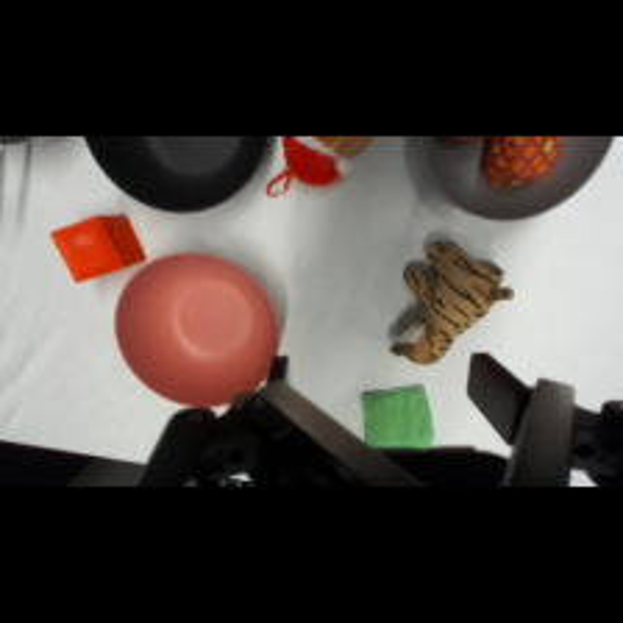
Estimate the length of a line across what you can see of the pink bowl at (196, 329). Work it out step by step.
True size ≈ 17.0 cm
Opposite edges: (163, 396), (230, 262)
Size in pixels = sqrt((230 - 163)^2 + (396 - 262)^2) = 150 px
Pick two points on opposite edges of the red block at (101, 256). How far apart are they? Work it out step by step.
True size ≈ 5.6 cm
Opposite edges: (88, 221), (109, 275)
Size in pixels = sqrt((109 - 88)^2 + (275 - 221)^2) = 58 px
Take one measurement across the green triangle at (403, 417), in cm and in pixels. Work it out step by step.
True size ≈ 8.3 cm
Opposite edges: (365, 417), (432, 417)
Size in pixels = 432 - 365 = 67 px
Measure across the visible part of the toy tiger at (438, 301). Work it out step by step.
True size ≈ 8.6 cm
Opposite edges: (410, 268), (463, 329)
Size in pixels = sqrt((463 - 410)^2 + (329 - 268)^2) = 81 px
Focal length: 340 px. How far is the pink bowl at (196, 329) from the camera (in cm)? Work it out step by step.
Depth = focal length * true size / size in pixels = 340 * 17.0 / 150 = 38.5 cm
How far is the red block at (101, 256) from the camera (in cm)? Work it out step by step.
Depth = focal length * true size / size in pixels = 340 * 5.6 / 58 = 32.8 cm
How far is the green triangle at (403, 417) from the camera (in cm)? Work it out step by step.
Depth = focal length * true size / size in pixels = 340 * 8.3 / 67 = 42.1 cm
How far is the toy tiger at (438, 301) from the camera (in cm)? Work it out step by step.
Depth = focal length * true size / size in pixels = 340 * 8.6 / 81 = 36.1 cm
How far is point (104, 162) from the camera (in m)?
0.322
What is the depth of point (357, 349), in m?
0.424
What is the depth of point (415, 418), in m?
0.411
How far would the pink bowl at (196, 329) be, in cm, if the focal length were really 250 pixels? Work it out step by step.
Depth = focal length * true size / size in pixels = 250 * 17.0 / 150 = 28.3 cm
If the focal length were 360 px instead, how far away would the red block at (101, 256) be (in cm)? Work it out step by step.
Depth = focal length * true size / size in pixels = 360 * 5.6 / 58 = 34.8 cm
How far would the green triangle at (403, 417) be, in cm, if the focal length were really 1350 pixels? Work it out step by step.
Depth = focal length * true size / size in pixels = 1350 * 8.3 / 67 = 167.2 cm
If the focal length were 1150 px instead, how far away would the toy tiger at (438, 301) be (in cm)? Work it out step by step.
Depth = focal length * true size / size in pixels = 1150 * 8.6 / 81 = 122.1 cm
